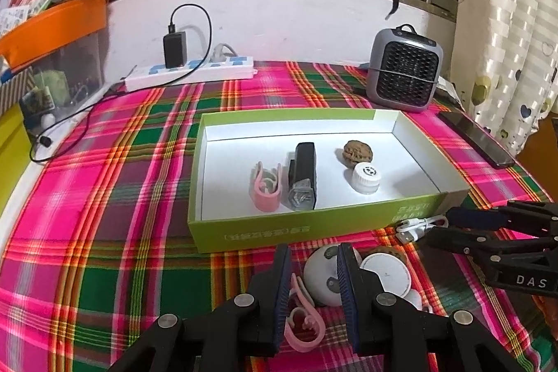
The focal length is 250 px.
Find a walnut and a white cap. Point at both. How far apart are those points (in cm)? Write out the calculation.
Walnut: at (357, 152), depth ≈ 24.4 cm
White cap: at (365, 177), depth ≈ 22.5 cm
Difference across the image ≈ 2.5 cm
Depth difference = 24.4 − 22.5 = 1.9 cm
Total distance = √(difference across the image² + depth difference²) = √(2.5² + 1.9²) = 3.1 cm
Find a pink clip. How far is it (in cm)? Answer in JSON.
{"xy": [266, 186], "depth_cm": 20.5}
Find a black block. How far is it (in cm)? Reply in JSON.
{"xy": [303, 174], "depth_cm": 20.3}
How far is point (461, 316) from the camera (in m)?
0.064
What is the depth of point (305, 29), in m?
0.498
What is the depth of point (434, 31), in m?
0.553
